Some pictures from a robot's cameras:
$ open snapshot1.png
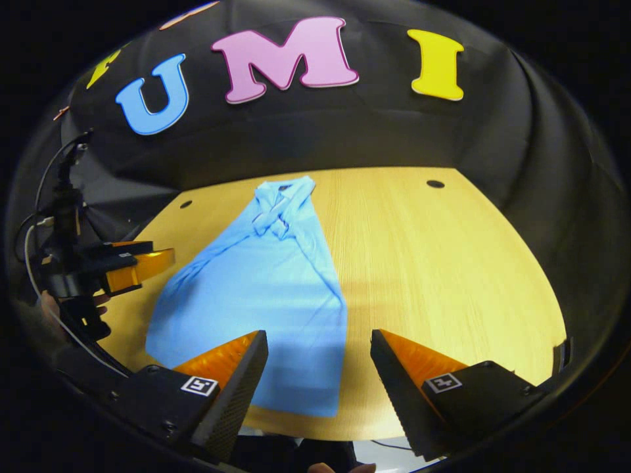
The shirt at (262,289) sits 12.1 inches from the camera.
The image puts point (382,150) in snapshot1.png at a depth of 23.3 inches.
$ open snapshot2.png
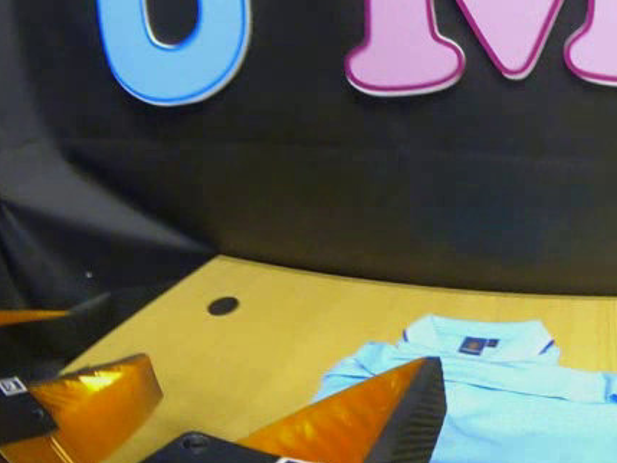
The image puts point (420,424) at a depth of 4.9 inches.
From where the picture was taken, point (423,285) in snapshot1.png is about 10.4 inches away.
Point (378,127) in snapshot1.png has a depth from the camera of 20.5 inches.
